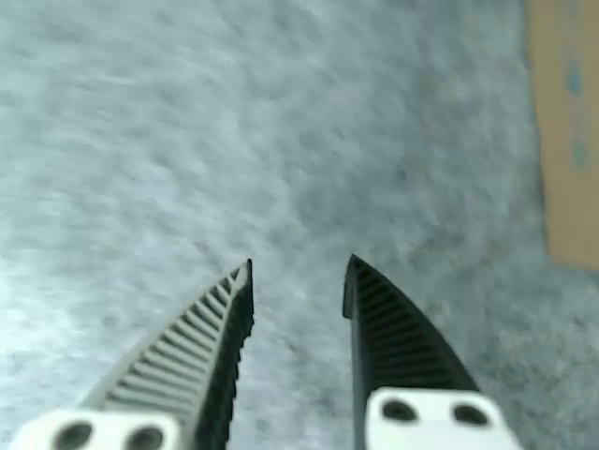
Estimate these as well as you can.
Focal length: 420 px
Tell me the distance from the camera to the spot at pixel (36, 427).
Estimated at 2.8 inches.

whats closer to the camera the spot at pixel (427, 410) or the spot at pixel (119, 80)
The spot at pixel (427, 410), I think.

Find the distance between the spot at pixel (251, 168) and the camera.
Looks like 6.3 inches.

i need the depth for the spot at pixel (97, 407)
It's 3.1 inches away.

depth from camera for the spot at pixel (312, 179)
The spot at pixel (312, 179) sits about 6.2 inches away.

